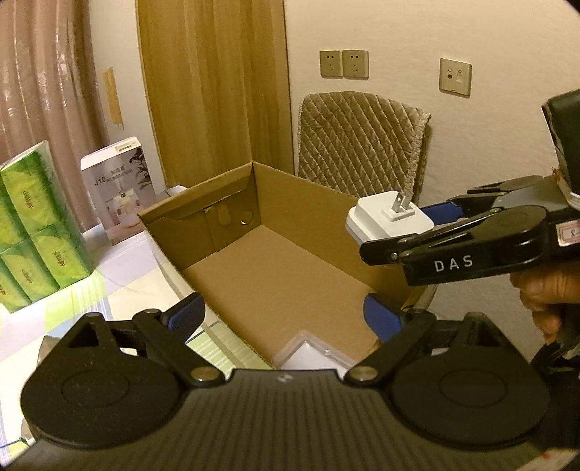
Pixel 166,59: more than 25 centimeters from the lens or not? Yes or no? yes
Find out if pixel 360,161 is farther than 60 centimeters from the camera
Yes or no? yes
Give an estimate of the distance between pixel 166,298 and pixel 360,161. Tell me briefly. Looks like 61.5 centimeters.
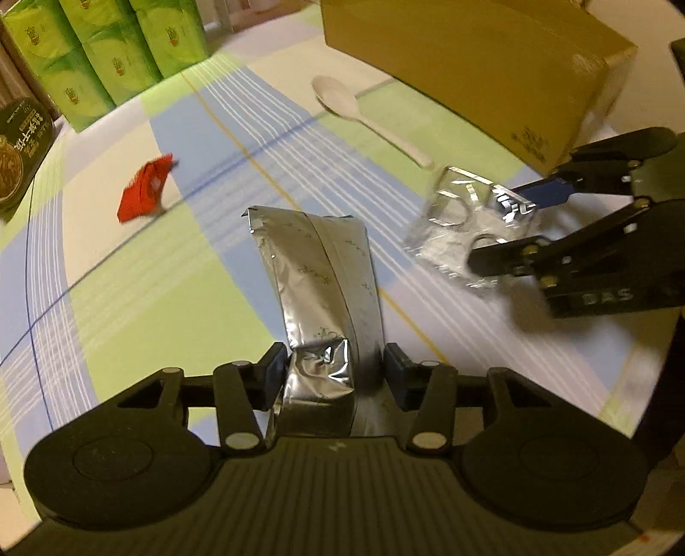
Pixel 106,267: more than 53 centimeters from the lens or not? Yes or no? no
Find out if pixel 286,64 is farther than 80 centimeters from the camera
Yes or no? no
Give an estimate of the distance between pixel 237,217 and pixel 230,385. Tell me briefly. Looks like 17.4 centimeters.
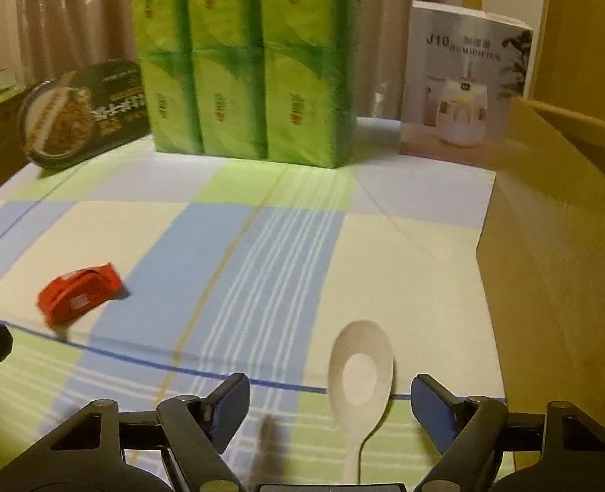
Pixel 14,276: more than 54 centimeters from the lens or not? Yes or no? no
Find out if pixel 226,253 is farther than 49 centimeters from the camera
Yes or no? no
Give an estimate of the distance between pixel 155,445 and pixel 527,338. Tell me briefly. Looks like 16.5 centimeters.
